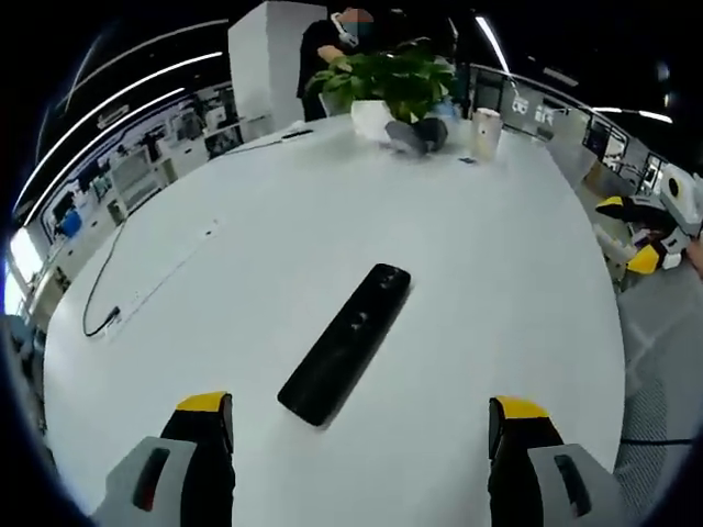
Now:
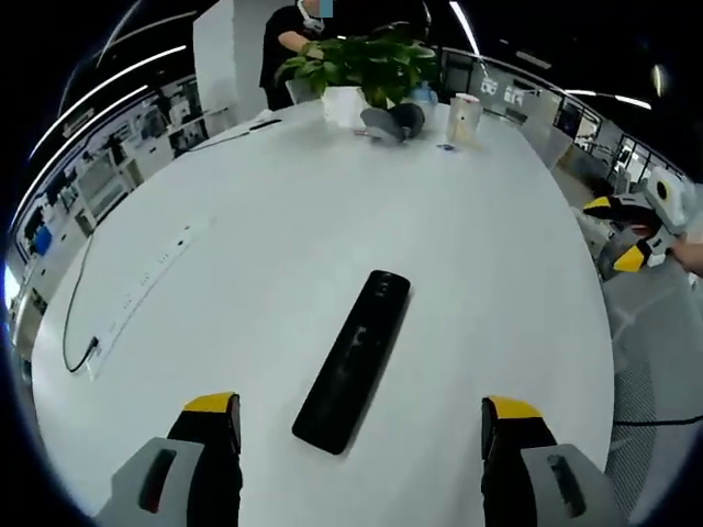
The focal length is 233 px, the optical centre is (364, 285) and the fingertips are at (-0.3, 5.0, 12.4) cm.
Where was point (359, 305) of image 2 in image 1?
[359, 293]
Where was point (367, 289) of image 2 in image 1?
[369, 280]
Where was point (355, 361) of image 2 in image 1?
[348, 342]
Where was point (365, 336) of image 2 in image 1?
[363, 321]
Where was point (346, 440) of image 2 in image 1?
[328, 413]
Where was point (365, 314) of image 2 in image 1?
[365, 302]
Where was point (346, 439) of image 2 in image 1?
[328, 412]
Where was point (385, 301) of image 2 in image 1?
[387, 292]
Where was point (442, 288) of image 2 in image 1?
[444, 285]
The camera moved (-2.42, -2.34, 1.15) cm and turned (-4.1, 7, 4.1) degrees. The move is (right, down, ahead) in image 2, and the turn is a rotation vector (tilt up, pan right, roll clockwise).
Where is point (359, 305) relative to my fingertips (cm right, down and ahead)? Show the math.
Same point in image 1: (359, 293)
Lens distortion: small
Without the rotation = (359, 293) rotated by (4.1, -7, -4.1) degrees = (330, 278)
Shift in x = 330 - 359 = -29 px
Pixels from centre = 330 - 364 = -34 px
Depth = (focal length × move right - pixels from centre × move ahead) / shift = (233 × (-2.42) - (-34) × 1.15) / (-29) = (-563.86 - (-39.1)) / (-29) = -524.76 / (-29) = 18.1 cm
Right of the camera = (x - centre x) × depth / focal length = (359 - 364) × 18.1 / 233 = -0.4 cm
Down from the camera = (y - centre y) × depth / focal length = (305 - 285) × 18.1 / 233 = 1.6 cm
Offset = (right, down, depth) - fingertips = (-0.4, 1.6, 18.1) - (-0.3, 5.0, 12.4) = (-0.1, -3.4, 5.7) cm
Between the fingers? no
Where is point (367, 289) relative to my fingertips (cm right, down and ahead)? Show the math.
Same point in image 1: (369, 280)
Lens distortion: small
Without the rotation = (369, 280) rotated by (4.1, -7, -4.1) degrees = (339, 264)
Shift in x = 339 - 367 = -28 px
Pixels from centre = 339 - 364 = -25 px
Depth = (focal length × move right - pixels from centre × move ahead) / shift = (233 × (-2.42) - (-25) × 1.15) / (-28) = (-563.86 - (-28.75)) / (-28) = -535.11 / (-28) = 19.1 cm
Right of the camera = (x - centre x) × depth / focal length = (367 - 364) × 19.1 / 233 = 0.2 cm
Down from the camera = (y - centre y) × depth / focal length = (289 - 285) × 19.1 / 233 = 0.3 cm
Offset = (right, down, depth) - fingertips = (0.2, 0.3, 19.1) - (-0.3, 5.0, 12.4) = (0.5, -4.7, 6.7) cm
Between the fingers? no
